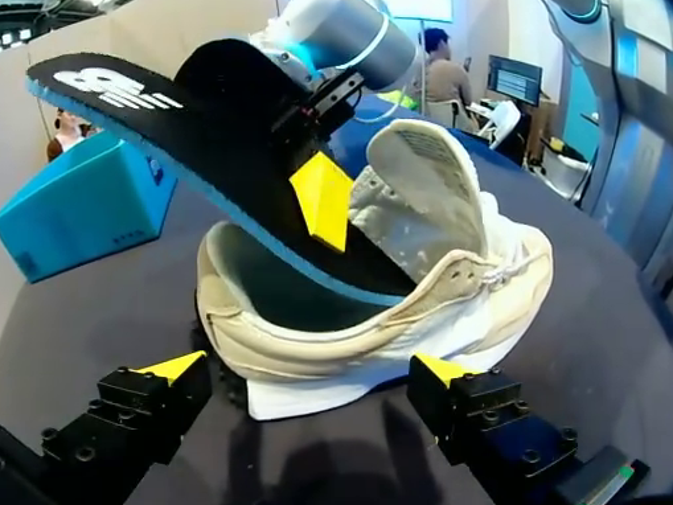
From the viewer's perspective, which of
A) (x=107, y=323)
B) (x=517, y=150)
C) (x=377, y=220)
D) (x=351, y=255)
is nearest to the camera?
(x=351, y=255)

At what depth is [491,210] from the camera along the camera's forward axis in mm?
169

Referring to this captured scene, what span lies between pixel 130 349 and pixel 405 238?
10.10 inches

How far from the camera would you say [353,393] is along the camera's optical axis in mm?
163

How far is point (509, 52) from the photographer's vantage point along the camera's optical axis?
180.1cm

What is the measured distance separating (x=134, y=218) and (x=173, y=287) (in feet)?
0.414

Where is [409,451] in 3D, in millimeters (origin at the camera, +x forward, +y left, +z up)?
(143, -50, -127)

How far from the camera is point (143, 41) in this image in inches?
55.04

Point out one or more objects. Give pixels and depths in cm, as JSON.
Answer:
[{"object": "shoe", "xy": [446, 259], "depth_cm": 11.6}]

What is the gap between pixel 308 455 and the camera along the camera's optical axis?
0.144 meters

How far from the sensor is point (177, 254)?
0.977 ft

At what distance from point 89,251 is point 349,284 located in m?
0.400

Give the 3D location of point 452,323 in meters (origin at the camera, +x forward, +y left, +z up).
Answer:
(0.143, -0.065, -0.039)

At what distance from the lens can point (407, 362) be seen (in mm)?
145

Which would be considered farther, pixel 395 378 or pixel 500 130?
pixel 500 130

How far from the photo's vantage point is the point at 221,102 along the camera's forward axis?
14.4 cm

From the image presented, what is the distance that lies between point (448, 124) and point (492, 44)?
129.2cm
